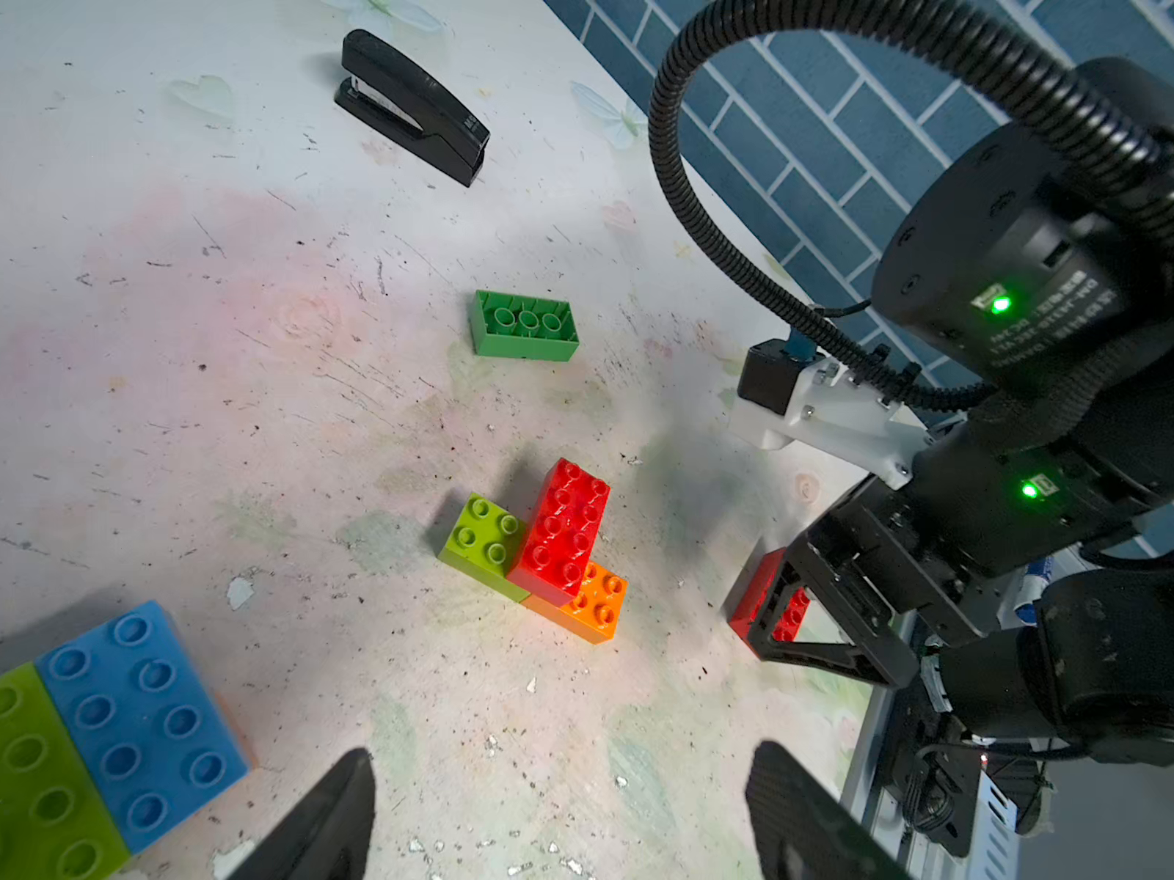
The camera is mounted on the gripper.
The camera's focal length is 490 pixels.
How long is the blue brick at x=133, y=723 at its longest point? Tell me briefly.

Roughly 2.5 inches.

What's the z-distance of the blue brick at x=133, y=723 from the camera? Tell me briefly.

Close to 6.0 inches.

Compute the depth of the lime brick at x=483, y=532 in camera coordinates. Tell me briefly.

Depth: 9.6 inches.

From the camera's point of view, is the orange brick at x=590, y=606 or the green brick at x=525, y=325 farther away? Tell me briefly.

Farther: the green brick

